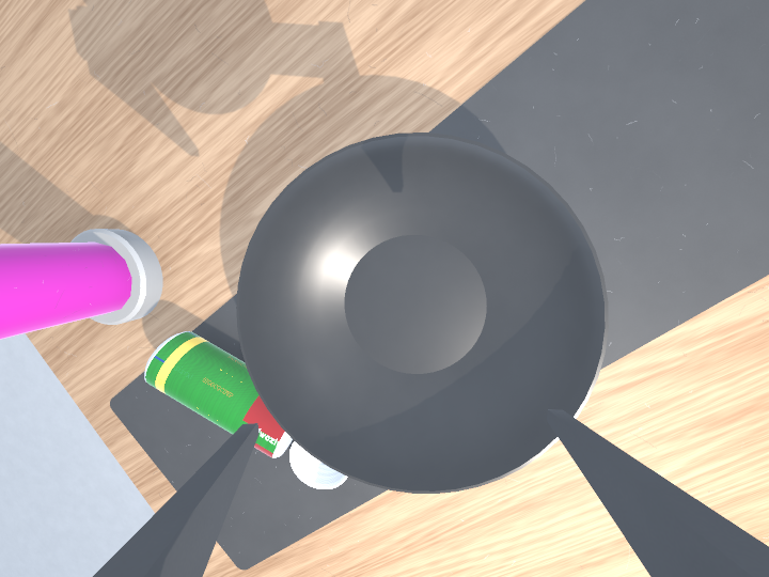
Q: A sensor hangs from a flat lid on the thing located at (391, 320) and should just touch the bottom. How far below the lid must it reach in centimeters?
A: 6.7
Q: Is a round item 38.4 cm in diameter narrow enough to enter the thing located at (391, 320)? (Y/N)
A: N
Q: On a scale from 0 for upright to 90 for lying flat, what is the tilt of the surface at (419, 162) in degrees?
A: 34
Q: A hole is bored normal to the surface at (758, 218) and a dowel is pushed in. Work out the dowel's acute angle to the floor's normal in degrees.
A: 0
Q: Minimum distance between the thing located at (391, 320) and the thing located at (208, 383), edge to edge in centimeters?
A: 1.3
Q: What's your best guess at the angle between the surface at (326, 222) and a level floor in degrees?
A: 42
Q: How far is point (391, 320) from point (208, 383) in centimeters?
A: 15.8
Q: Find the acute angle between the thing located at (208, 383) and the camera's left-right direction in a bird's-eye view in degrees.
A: 28
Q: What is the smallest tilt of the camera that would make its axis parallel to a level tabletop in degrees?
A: 77
